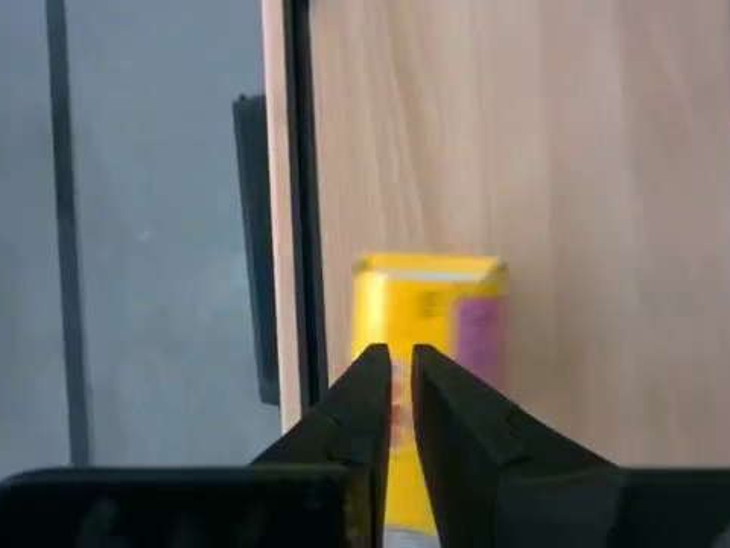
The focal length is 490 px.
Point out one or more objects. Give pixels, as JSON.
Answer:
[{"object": "yellow box", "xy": [431, 311]}]

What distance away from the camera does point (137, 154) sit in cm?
131.3

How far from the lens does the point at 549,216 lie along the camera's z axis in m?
0.230

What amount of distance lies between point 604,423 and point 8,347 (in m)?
1.712

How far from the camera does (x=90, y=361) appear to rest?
1365 mm

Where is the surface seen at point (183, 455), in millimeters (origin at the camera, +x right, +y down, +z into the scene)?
(-483, 482, 1287)

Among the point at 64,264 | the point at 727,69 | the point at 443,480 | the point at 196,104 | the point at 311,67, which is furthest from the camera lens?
the point at 64,264

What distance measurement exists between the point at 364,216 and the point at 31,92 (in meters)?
1.598

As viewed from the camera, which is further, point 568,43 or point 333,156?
point 333,156

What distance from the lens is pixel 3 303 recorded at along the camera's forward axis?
4.760ft

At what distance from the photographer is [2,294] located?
145.0 centimetres

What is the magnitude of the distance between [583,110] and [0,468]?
6.127 feet

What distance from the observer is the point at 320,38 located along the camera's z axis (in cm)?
25.9

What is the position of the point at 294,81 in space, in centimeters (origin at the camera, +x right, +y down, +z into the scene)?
(-4.1, -11.1, 28.5)

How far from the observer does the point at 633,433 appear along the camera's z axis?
0.221m

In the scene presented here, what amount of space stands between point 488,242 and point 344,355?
3.67 inches

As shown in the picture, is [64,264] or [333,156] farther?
[64,264]

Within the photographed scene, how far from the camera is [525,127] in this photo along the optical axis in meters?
0.232
